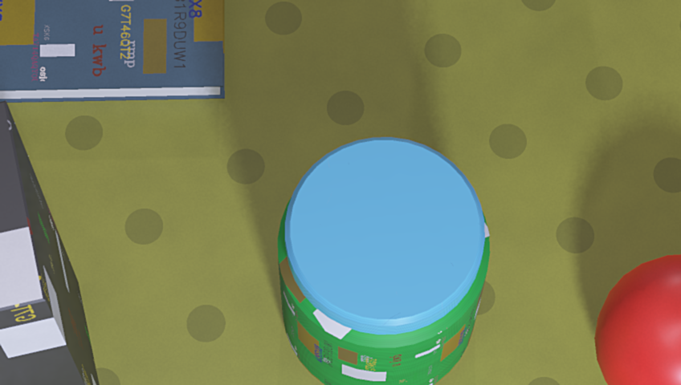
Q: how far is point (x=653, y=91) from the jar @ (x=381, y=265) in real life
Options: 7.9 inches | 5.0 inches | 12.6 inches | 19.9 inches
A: 7.9 inches
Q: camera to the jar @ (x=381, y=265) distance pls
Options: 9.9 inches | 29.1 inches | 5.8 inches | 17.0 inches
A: 29.1 inches
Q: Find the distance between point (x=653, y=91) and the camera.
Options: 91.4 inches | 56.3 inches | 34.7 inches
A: 34.7 inches
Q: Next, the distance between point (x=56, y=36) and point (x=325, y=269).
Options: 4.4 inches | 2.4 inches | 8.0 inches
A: 8.0 inches
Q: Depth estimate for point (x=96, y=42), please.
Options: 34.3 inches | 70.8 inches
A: 34.3 inches
